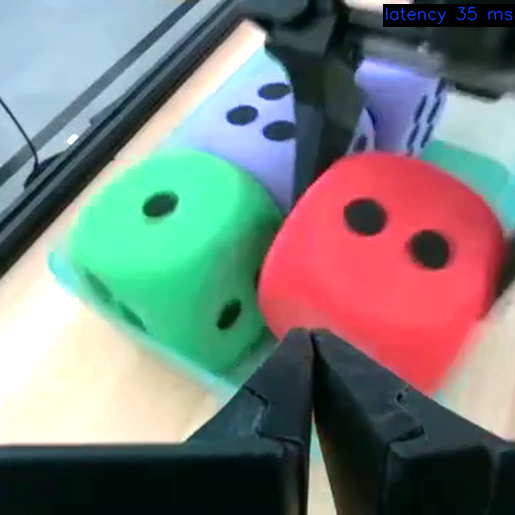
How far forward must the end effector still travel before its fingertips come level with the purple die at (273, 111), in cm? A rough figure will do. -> 15 cm
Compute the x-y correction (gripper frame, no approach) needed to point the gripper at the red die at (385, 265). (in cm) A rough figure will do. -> right by 3 cm; up by 0 cm
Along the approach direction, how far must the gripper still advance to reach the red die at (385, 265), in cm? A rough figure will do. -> 5 cm
